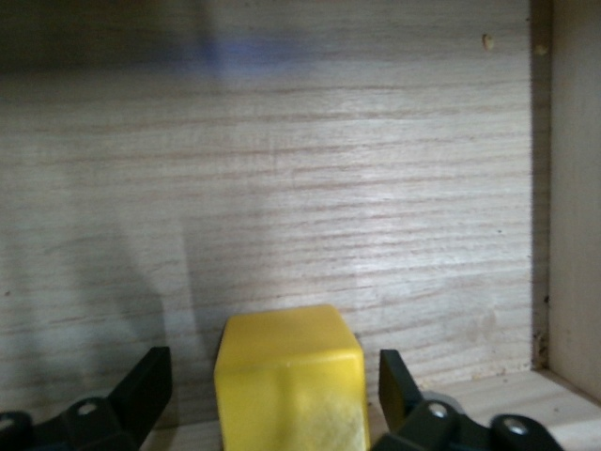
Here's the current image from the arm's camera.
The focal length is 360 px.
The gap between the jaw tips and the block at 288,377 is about 0.045 metres.
